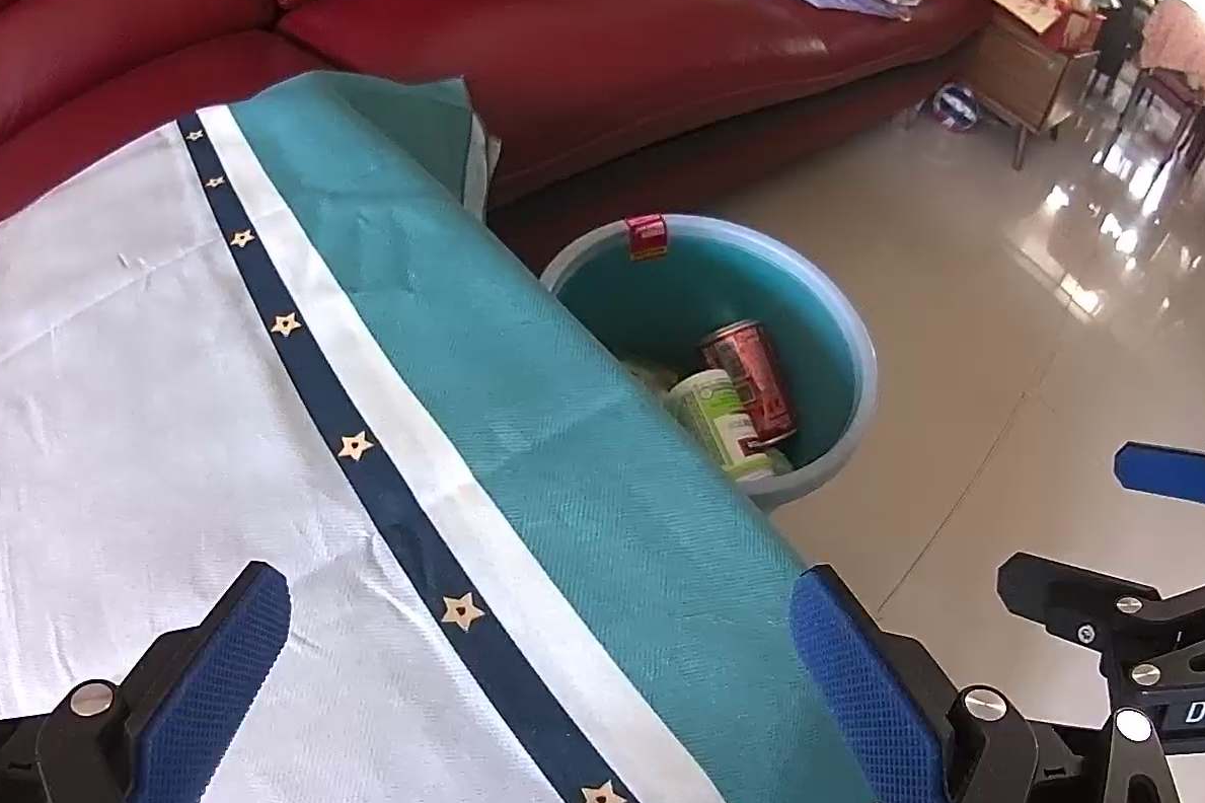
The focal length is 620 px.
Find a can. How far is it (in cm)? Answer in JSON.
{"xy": [742, 348], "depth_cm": 45.0}
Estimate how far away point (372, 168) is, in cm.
38.7
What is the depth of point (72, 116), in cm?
64.1
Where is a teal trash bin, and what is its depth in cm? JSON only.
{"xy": [719, 274], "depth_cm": 46.4}
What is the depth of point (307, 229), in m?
0.355
